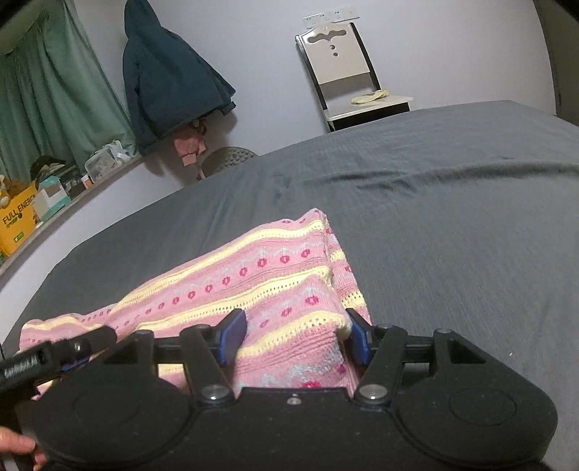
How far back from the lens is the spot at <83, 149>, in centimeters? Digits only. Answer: 111.4
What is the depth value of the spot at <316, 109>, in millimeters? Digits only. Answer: 1497
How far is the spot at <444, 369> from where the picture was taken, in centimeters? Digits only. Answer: 6.2
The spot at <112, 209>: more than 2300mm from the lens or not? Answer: No
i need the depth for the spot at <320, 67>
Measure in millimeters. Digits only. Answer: 1266
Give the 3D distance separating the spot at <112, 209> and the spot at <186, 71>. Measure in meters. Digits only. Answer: 0.770
